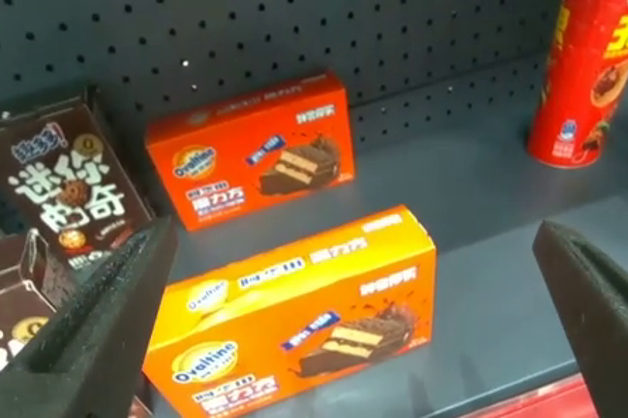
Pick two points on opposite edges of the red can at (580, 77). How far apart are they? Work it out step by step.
Real span ≈ 6.3 cm
Endpoints: (546, 68), (623, 88)
Apparent span = √((623 − 546)² + (88 − 68)²) = 80 px
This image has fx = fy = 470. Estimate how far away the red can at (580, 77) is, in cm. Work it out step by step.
Depth = focal length × real span / apparent span = 470 × 6.3 / 80 = 37.0 cm
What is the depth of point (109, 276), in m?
0.099
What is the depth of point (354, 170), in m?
0.475
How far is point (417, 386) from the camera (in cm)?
31.3
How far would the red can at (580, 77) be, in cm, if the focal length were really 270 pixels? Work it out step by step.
Depth = focal length × real span / apparent span = 270 × 6.3 / 80 = 21.3 cm
